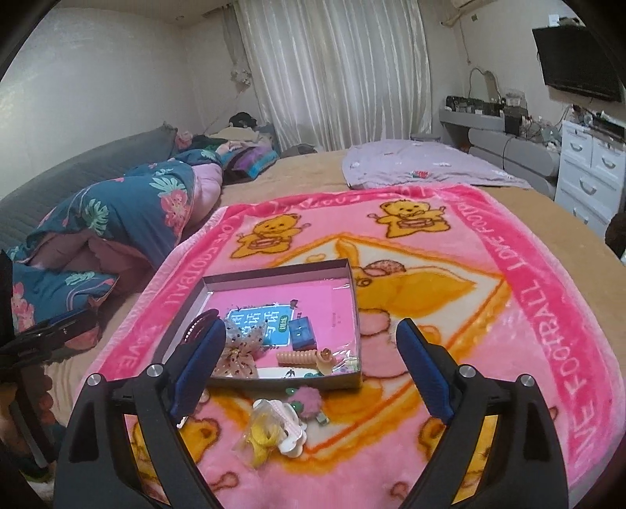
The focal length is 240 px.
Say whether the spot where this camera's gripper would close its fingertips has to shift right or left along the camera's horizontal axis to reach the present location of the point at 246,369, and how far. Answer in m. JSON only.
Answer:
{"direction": "left", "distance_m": 0.082}

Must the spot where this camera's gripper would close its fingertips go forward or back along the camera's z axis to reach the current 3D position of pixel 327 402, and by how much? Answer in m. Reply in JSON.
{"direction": "forward", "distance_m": 0.115}

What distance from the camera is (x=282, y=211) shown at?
2.493ft

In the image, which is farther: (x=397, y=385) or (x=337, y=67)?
(x=337, y=67)

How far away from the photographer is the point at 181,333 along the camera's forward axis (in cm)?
36.6

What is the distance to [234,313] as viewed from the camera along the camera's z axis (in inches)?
15.86

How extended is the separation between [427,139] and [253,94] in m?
2.045

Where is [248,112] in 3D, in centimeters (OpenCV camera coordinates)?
(-73.6, -170.9, 239.4)

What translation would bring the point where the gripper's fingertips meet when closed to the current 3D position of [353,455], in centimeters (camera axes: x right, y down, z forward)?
(4.2, 16.4, 4.9)

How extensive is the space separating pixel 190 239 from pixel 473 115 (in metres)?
2.497

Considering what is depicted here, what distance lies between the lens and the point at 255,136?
6.964 feet

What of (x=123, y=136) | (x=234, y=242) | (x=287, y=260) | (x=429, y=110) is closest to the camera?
(x=287, y=260)

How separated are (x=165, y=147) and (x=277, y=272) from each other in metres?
1.903

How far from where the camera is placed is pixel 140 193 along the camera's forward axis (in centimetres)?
52.4

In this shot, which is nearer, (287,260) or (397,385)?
(397,385)

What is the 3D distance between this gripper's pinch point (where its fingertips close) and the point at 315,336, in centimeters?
21.4

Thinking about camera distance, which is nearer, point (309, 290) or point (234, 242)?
point (309, 290)

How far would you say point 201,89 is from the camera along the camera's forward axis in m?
2.171

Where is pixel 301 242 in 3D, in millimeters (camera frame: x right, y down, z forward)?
(-22, -35, 566)

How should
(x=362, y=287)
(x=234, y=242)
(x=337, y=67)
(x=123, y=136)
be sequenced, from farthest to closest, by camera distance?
1. (x=337, y=67)
2. (x=123, y=136)
3. (x=234, y=242)
4. (x=362, y=287)

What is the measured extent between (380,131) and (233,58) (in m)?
1.981

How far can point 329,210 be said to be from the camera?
27.54 inches

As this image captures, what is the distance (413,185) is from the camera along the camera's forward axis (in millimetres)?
700

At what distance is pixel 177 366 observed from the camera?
7.4 centimetres

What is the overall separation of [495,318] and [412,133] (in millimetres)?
2762

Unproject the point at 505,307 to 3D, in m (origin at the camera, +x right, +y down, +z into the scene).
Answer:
(0.311, 0.079, 0.282)

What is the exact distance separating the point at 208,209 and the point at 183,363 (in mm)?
938
